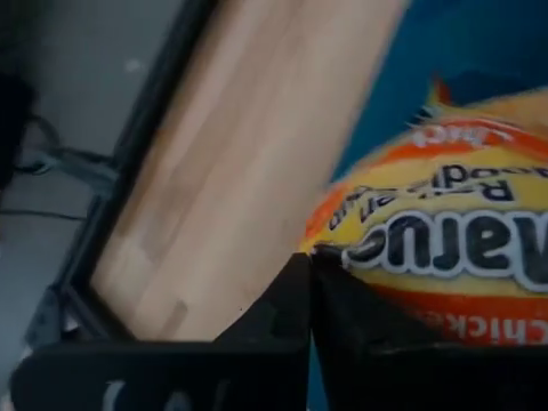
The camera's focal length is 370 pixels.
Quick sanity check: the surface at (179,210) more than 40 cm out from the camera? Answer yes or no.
no
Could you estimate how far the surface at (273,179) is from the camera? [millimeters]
251 mm
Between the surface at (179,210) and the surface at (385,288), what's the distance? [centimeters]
22.6 cm
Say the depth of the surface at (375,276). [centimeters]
8.7 cm
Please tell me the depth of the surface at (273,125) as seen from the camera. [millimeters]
255 mm
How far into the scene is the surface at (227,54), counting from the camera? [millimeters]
280 mm
